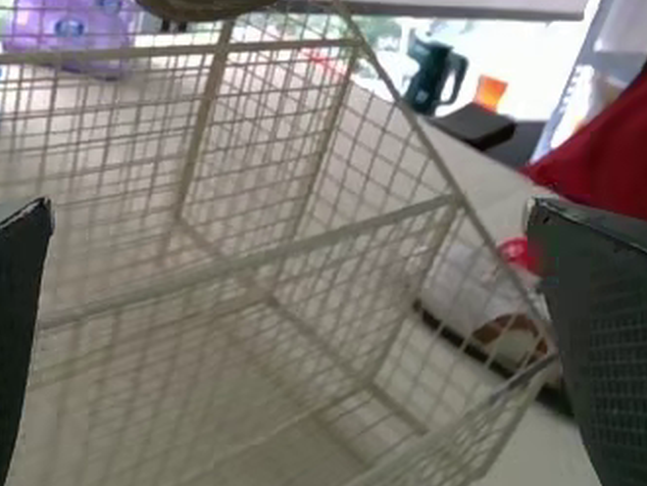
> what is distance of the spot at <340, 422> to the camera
About 41.2 centimetres
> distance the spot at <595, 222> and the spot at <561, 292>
About 1.1 centimetres
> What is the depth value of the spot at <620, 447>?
About 8.7 centimetres
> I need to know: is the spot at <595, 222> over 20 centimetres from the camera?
No
